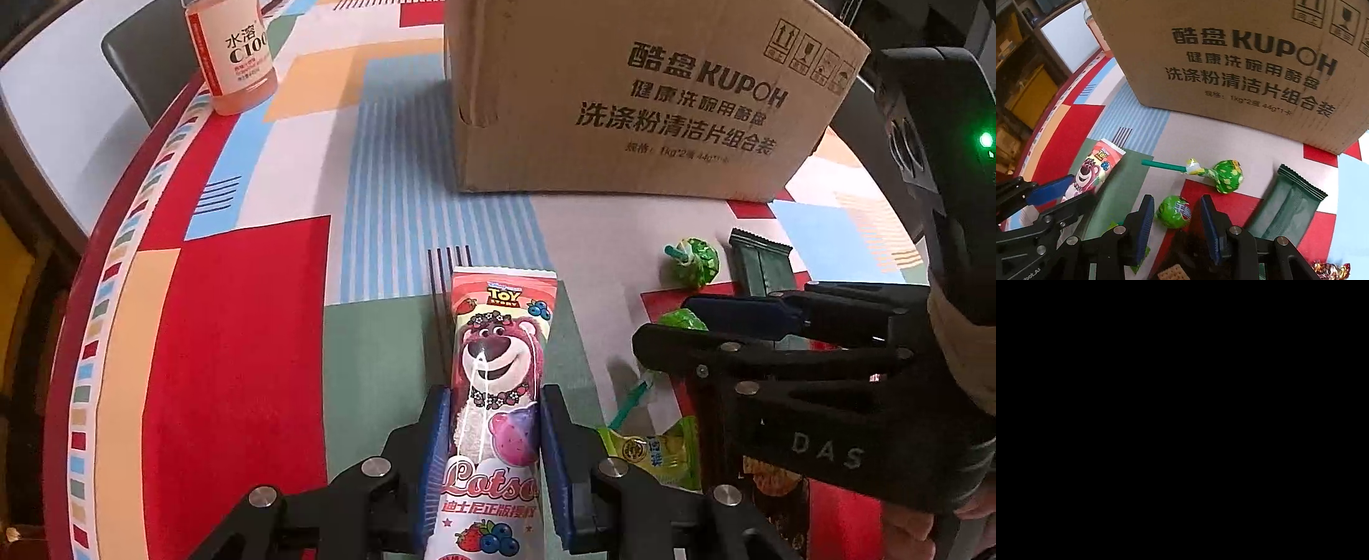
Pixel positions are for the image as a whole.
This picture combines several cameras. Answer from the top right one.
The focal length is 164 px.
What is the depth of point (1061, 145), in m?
0.204
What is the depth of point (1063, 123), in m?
0.229
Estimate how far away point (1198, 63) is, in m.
0.100
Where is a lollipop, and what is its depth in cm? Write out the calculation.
Pixel: (1174, 211)
Opposite edges: (1164, 225), (1185, 200)
Size in pixels = √((1185 − 1164)² + (225 − 200)²) = 33 px
Actual size ≈ 2.3 cm
Depth = focal length × actual size / size in pixels = 164 × 2.3 / 33 = 11.4 cm
